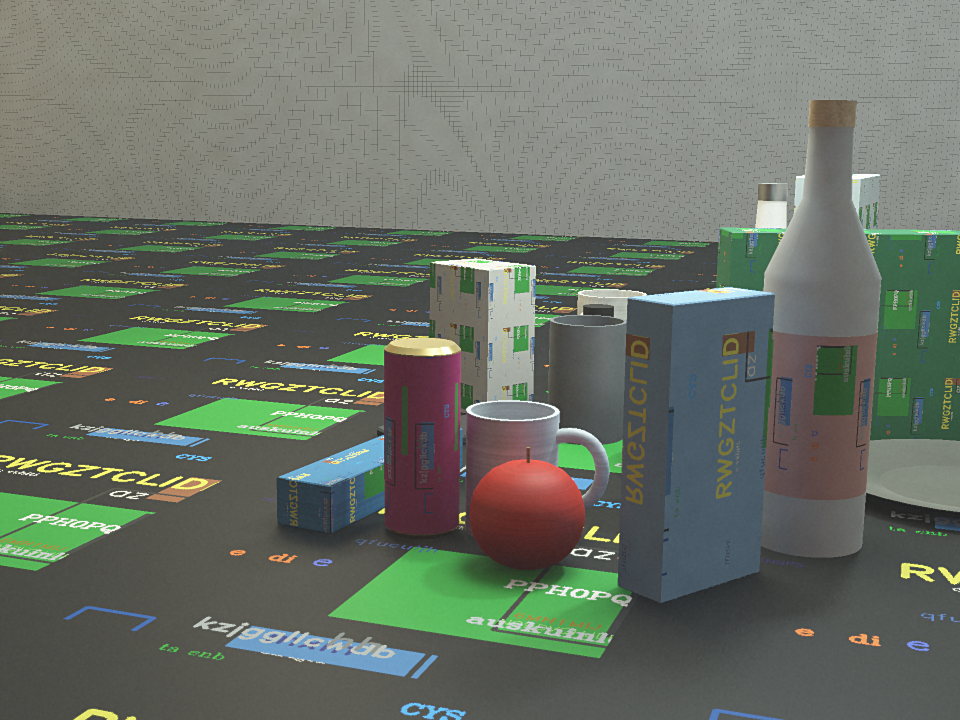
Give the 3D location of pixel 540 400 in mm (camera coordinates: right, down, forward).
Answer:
(64, 43, 1305)

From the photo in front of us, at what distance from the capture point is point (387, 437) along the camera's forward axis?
2.787 ft

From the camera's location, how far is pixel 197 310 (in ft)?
6.325

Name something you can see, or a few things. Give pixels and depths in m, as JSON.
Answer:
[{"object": "bottle", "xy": [821, 355], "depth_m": 0.802}]

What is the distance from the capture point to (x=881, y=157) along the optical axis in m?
3.157

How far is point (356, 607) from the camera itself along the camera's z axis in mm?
728

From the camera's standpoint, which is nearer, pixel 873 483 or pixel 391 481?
pixel 391 481

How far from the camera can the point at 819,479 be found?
2.677 feet

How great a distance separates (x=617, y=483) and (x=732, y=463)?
24.1cm

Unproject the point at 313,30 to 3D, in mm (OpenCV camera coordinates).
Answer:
(-490, -970, 3624)

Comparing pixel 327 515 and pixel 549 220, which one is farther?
pixel 549 220

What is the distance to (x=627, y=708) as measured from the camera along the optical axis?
60.4 cm

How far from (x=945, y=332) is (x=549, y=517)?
53.3 centimetres

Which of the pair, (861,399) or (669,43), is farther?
(669,43)

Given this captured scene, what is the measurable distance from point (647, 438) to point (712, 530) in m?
0.077

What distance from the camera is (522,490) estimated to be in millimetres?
766

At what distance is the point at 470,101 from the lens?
137.75 inches

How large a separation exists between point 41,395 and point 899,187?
2458 mm
